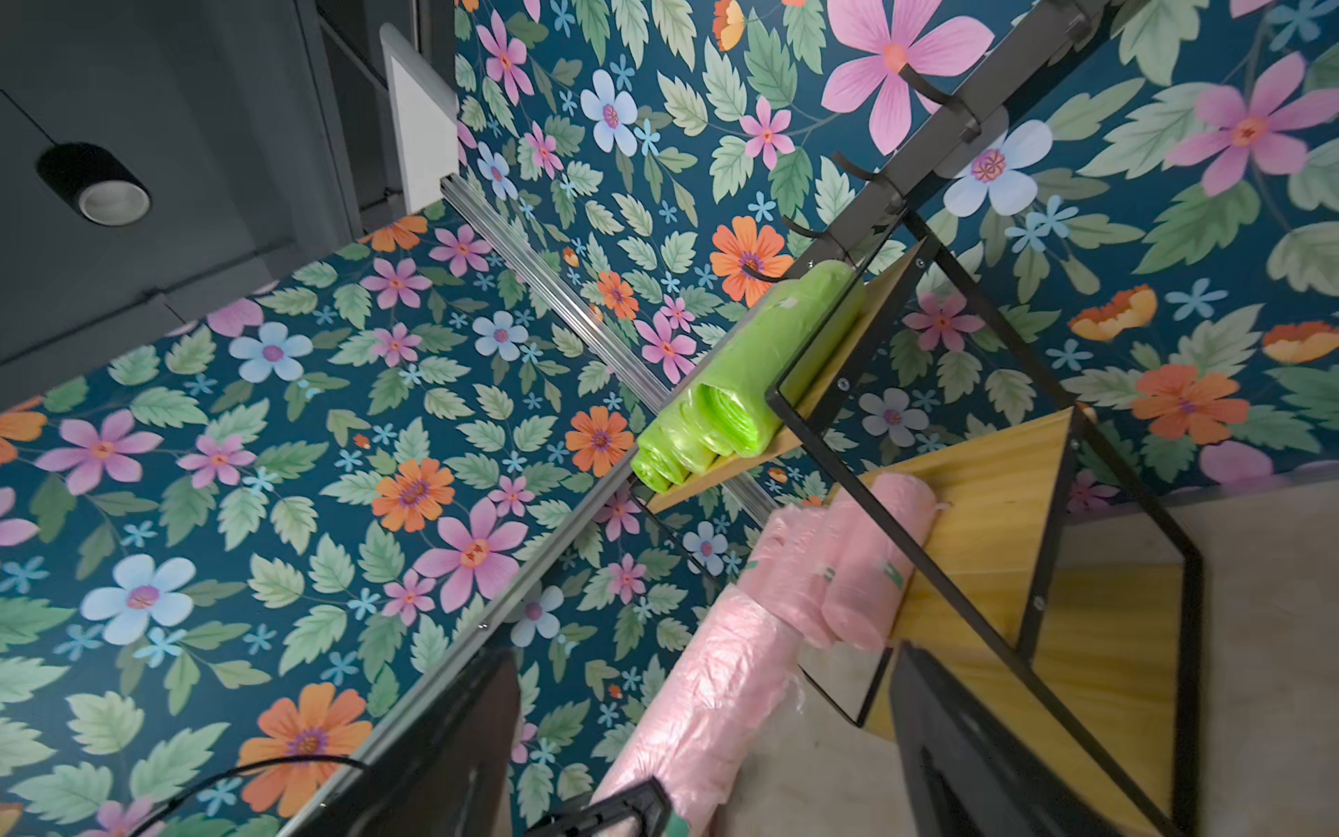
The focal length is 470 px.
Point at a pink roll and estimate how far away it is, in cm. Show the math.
Pixel: (722, 690)
Opposite edges: (660, 690), (750, 745)
Size in the image = sqrt((750 - 660)^2 + (745 - 690)^2) = 105 px
True size ≈ 5.3 cm
Distance from the camera = focal length * true size / size in the image = 470 * 5.3 / 105 = 23.7 cm
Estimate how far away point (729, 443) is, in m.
0.290
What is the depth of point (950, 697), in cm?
7.7
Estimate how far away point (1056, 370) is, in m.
0.471
